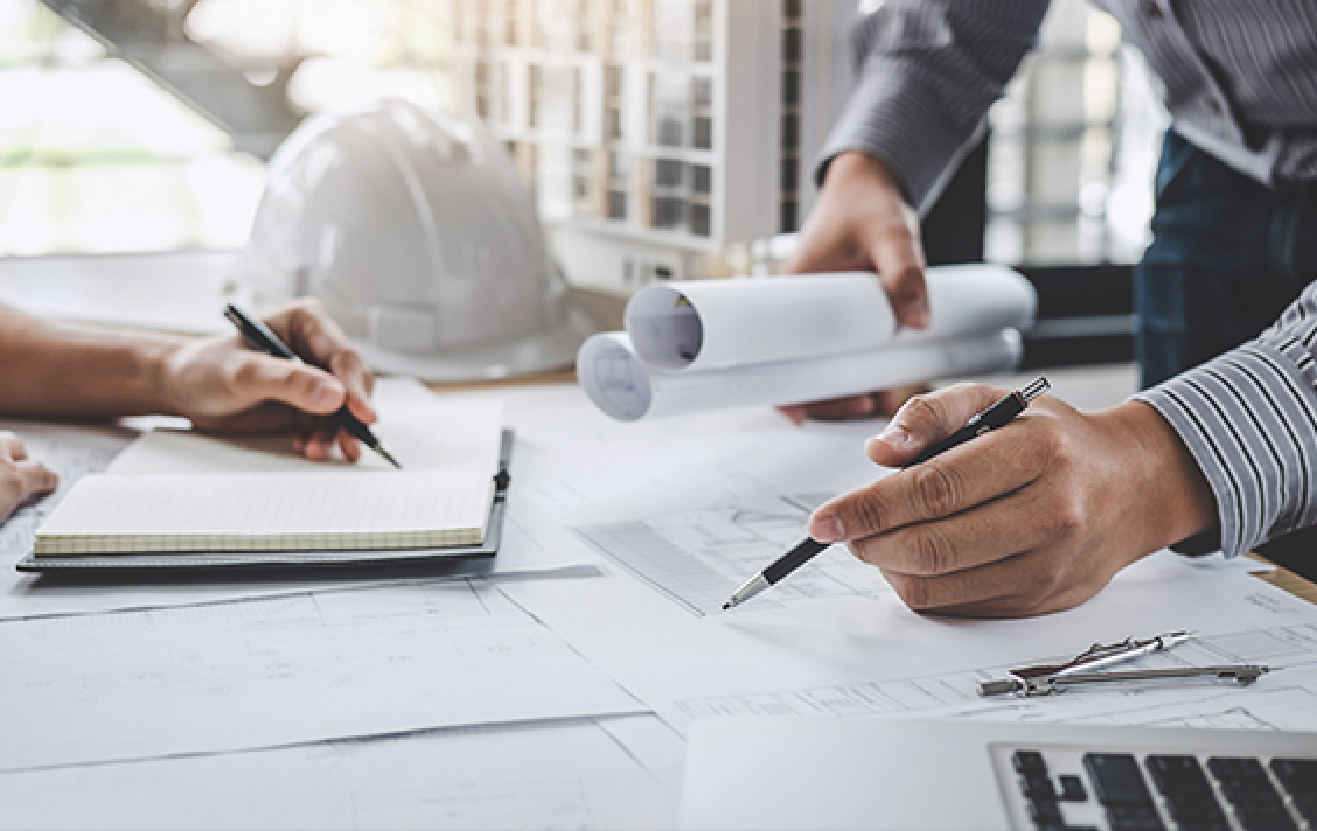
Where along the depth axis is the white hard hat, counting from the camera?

Depth: 111.0 centimetres.

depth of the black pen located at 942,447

Its depth is about 72.4 centimetres.

